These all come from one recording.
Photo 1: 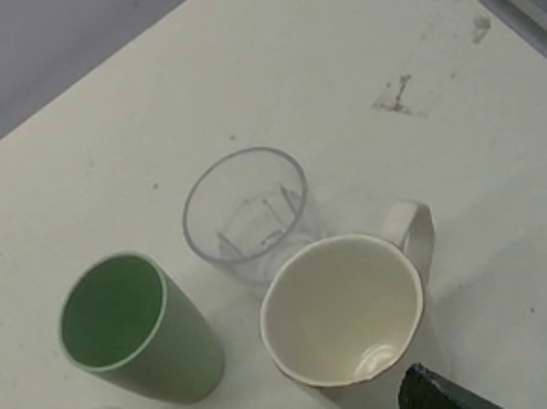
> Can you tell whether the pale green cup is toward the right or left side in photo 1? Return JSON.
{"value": "left"}
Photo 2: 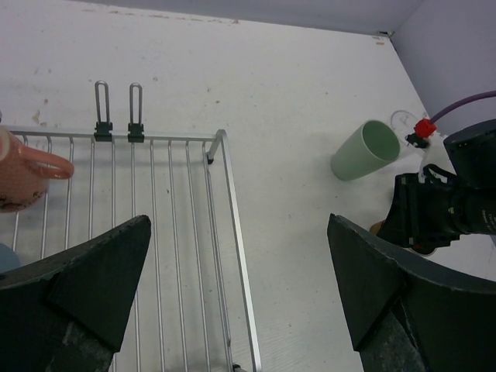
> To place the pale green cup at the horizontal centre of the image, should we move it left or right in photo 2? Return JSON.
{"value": "left"}
